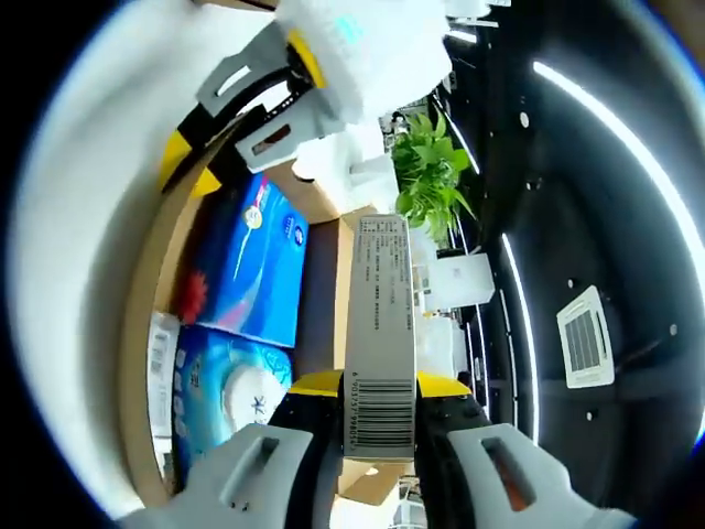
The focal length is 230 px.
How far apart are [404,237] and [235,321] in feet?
0.381

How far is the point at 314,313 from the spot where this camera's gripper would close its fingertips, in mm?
97

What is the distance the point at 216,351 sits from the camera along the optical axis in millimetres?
113

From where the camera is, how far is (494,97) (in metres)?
2.629

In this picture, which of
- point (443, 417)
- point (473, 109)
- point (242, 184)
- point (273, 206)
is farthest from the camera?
point (473, 109)

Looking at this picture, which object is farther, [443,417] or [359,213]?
[359,213]

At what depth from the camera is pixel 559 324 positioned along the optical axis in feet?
6.414

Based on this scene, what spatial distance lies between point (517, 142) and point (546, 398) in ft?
11.848

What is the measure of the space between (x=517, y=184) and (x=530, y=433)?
3870mm

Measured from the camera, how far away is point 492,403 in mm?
3848

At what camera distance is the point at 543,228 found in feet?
7.786

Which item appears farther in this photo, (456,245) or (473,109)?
(456,245)

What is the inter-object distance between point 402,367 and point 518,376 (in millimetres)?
4271

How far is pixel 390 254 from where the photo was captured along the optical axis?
114 mm

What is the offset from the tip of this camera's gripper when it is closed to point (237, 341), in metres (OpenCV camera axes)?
(-0.098, -0.007, 0.004)

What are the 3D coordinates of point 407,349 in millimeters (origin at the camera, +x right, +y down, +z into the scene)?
(16, 33, 90)

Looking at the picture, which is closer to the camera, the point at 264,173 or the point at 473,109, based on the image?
the point at 264,173

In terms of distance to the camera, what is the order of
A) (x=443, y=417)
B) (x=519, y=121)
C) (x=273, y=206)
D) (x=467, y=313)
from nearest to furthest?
(x=443, y=417) < (x=273, y=206) < (x=519, y=121) < (x=467, y=313)

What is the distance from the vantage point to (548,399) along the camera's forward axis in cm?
203.5

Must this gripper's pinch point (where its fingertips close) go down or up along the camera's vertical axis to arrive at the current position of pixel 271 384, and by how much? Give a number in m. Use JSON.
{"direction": "down", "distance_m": 0.029}

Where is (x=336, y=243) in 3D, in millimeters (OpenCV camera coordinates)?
(-32, -25, 230)

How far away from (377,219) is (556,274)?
305.7 cm

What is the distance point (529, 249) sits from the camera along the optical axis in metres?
2.788

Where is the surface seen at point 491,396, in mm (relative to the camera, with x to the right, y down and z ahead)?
(2647, 2736, 3942)

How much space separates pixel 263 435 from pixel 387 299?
0.243 feet

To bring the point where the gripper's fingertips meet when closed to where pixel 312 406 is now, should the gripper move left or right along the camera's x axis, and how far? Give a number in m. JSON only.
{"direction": "left", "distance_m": 0.032}

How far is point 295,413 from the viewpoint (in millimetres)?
67
